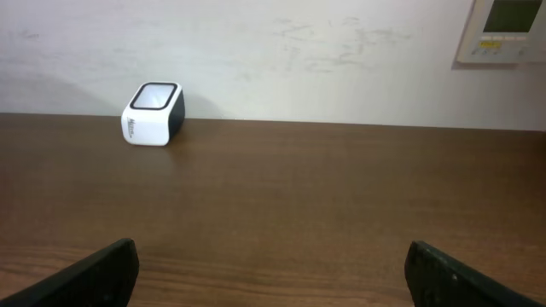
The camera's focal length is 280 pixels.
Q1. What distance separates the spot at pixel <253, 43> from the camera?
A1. 553 millimetres.

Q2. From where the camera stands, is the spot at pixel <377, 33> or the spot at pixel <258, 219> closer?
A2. The spot at pixel <258, 219>.

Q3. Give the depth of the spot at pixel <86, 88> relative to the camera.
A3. 628 millimetres.

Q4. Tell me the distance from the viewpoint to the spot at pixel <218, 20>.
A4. 537 millimetres.

